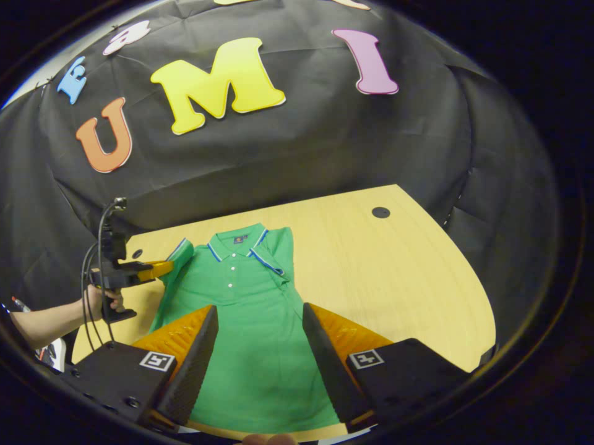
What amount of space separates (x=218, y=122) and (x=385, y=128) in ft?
1.67

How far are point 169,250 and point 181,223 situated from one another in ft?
0.53

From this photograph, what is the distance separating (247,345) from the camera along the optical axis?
28.6 cm

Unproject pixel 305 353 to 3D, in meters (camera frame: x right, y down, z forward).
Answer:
(0.027, 0.245, 0.267)

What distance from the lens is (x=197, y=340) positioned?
0.08 m

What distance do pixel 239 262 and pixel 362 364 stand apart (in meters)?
0.45

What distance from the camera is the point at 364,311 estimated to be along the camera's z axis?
323 mm

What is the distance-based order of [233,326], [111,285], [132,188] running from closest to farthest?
[111,285]
[233,326]
[132,188]

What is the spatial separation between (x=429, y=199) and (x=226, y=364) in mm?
923

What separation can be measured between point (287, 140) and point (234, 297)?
1.620 ft

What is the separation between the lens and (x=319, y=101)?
471 mm

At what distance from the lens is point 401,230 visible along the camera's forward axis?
0.48 m

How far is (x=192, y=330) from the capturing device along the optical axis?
9.4 cm

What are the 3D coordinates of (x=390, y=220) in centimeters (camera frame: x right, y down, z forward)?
(26.8, -0.8, 52.4)

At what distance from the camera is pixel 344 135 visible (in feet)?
1.78

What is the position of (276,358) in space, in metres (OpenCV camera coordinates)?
(-0.022, 0.259, 0.263)

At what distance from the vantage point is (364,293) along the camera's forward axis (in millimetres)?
356

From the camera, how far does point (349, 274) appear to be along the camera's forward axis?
1.320 ft

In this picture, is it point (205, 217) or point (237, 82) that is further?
point (205, 217)

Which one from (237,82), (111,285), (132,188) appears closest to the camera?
(111,285)

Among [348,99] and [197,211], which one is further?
[197,211]

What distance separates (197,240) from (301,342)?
1.569 feet
